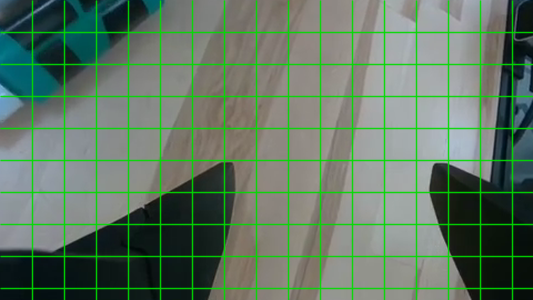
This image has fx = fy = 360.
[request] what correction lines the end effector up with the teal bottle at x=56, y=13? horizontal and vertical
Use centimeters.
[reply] 11.4 centimetres left; 4.3 centimetres up.
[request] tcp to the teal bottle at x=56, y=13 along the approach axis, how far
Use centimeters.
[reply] Approximately 5.5 centimetres.
